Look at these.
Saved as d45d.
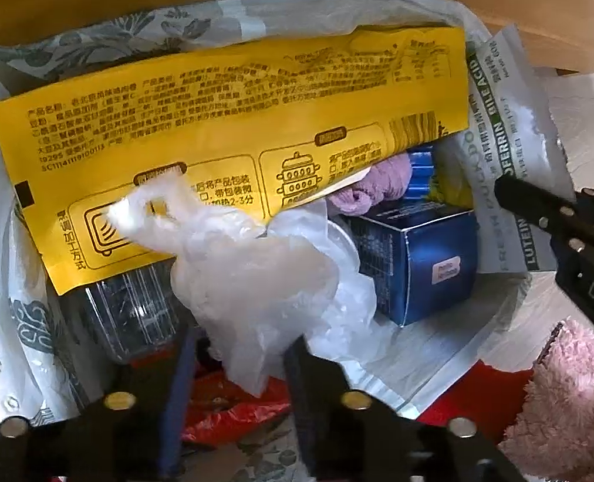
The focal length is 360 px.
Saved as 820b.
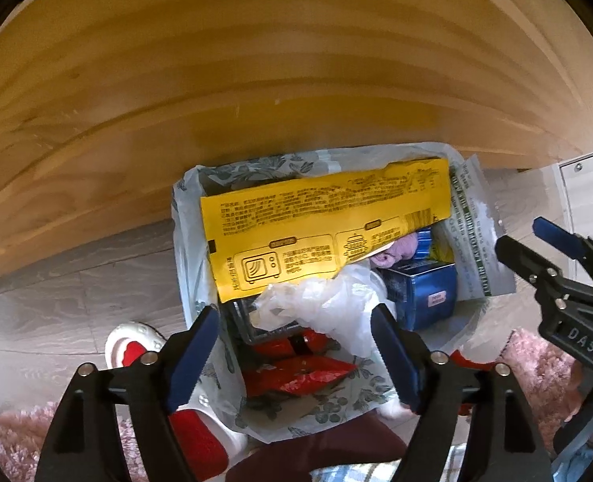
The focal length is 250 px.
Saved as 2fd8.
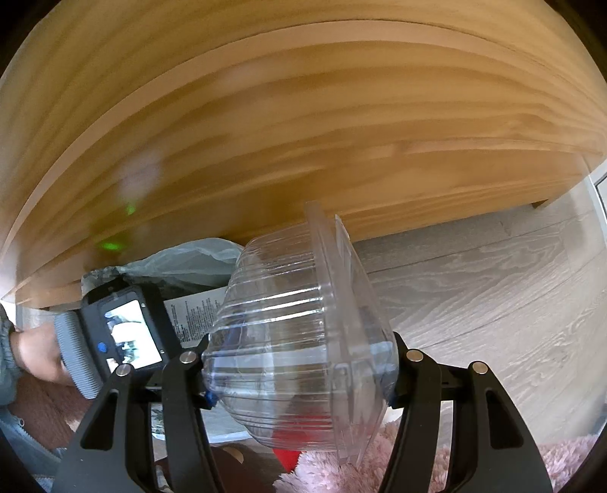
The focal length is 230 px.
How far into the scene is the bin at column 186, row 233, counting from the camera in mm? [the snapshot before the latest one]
Approximately 138 millimeters.
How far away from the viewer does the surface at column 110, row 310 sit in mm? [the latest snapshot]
Approximately 145 millimeters.
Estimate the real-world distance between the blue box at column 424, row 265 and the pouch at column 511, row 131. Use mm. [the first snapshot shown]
Approximately 90 millimeters.
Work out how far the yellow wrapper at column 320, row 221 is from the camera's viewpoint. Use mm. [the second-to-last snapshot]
Approximately 168 millimeters.
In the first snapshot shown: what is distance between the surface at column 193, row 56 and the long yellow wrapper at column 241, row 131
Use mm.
Approximately 32 millimeters.
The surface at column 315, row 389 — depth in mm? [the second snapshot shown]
Approximately 173 millimeters.
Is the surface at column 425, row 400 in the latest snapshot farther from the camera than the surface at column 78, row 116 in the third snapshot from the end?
No.
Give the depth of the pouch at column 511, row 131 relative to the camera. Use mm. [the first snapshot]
Approximately 166 millimeters.
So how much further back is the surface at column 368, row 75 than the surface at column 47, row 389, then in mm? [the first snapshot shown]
Approximately 47 millimeters.
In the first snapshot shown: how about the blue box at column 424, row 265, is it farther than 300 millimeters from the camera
No.
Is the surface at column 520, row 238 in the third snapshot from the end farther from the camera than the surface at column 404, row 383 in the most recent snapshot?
Yes.
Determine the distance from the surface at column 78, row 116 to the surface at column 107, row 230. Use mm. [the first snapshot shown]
Approximately 41 millimeters.
